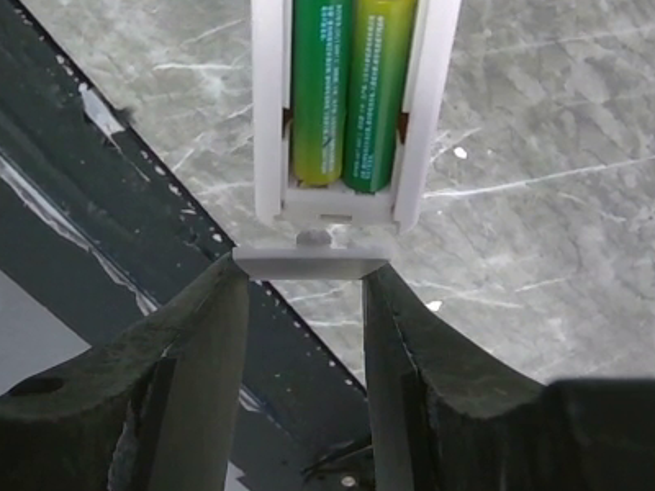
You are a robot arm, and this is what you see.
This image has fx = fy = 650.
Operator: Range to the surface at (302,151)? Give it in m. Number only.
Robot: 0.138
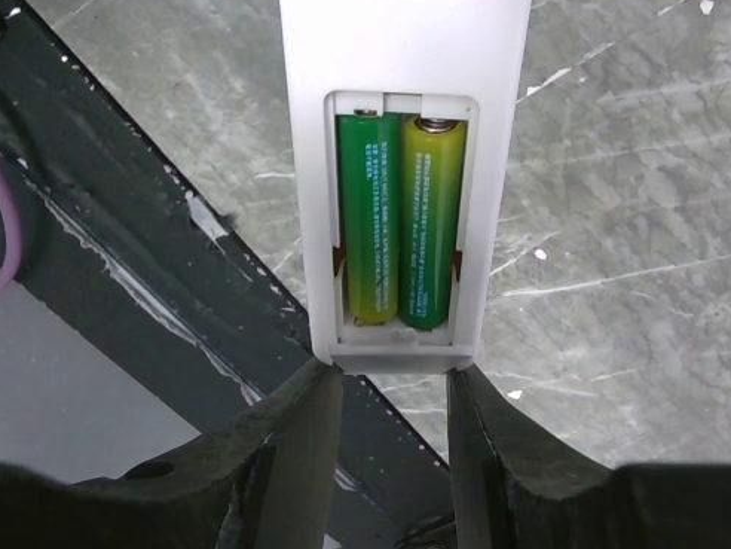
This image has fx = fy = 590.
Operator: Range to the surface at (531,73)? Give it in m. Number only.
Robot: 0.276
